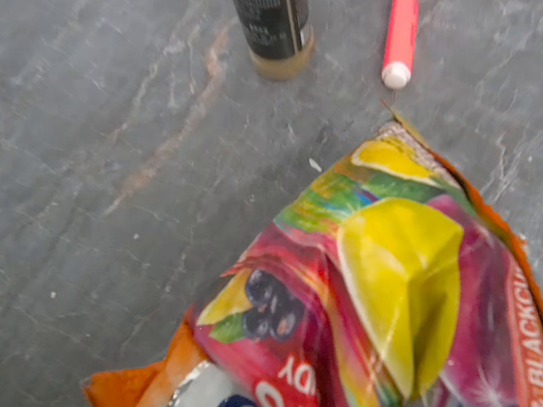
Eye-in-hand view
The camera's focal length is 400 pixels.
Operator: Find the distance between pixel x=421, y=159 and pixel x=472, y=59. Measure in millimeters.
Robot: 146
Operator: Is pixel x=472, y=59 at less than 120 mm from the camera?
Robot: No.
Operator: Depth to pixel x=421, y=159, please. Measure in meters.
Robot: 0.104
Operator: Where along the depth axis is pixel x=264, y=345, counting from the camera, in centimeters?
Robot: 8.4
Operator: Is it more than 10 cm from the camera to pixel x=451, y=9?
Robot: Yes.
